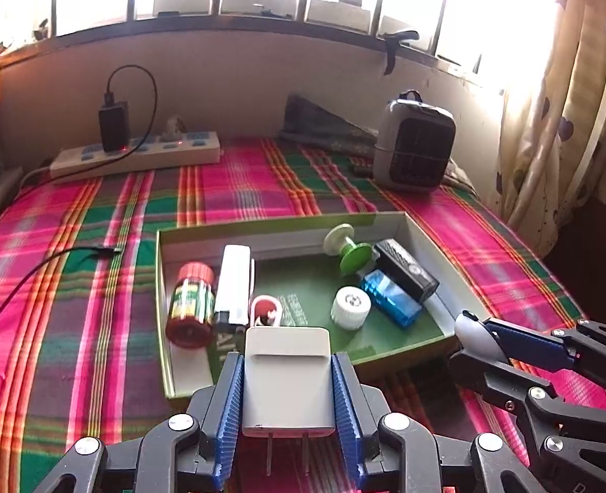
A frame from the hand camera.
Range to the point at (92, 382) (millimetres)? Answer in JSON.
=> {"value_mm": 161}
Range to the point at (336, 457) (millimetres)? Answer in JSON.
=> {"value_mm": 155}
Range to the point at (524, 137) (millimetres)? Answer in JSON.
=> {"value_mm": 506}
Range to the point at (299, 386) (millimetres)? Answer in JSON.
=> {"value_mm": 102}
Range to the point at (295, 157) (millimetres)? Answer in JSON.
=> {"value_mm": 492}
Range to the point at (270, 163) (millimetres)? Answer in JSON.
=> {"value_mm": 458}
